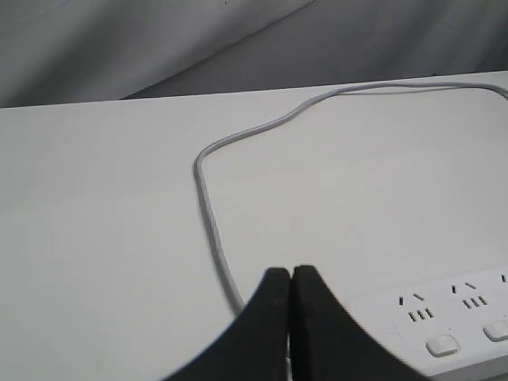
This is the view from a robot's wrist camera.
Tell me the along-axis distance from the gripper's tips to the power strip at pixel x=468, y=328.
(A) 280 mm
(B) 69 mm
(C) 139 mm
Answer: (C) 139 mm
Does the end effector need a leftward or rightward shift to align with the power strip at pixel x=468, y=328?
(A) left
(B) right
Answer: (B) right
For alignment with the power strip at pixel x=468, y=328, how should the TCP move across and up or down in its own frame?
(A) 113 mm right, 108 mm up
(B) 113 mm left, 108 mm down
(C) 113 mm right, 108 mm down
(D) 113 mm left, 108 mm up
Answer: (C) 113 mm right, 108 mm down
